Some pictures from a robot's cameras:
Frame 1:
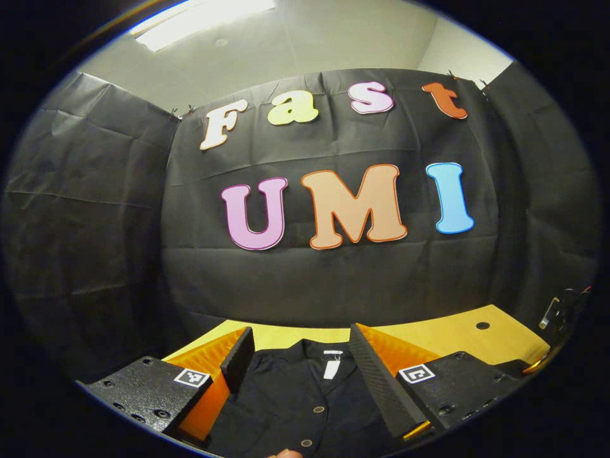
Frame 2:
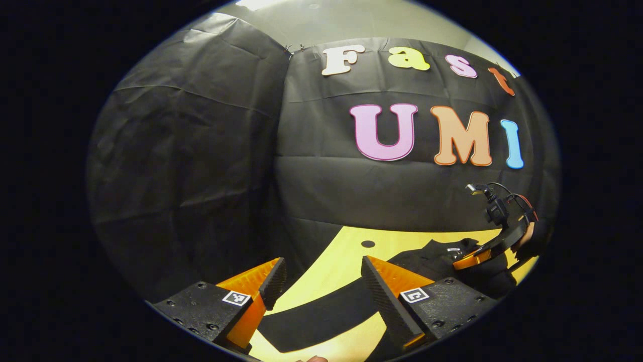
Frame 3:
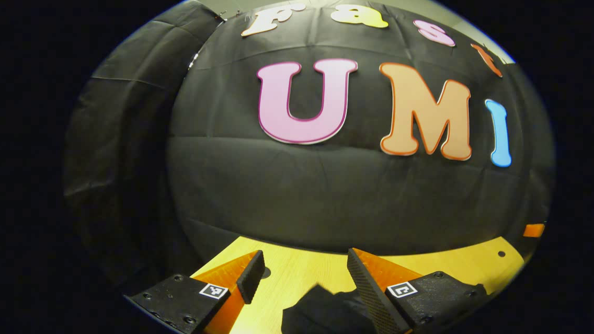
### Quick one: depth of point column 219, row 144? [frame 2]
0.455 m

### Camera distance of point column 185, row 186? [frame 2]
0.341 m

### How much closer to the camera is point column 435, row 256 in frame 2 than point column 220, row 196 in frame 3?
0.158 m

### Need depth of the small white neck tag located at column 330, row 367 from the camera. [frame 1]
0.361 m

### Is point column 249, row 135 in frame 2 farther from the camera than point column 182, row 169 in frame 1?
no

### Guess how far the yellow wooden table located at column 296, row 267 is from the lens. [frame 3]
0.322 m

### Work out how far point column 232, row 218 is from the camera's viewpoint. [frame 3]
0.487 m

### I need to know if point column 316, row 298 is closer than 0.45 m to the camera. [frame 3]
yes

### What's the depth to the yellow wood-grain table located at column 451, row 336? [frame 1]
0.386 m

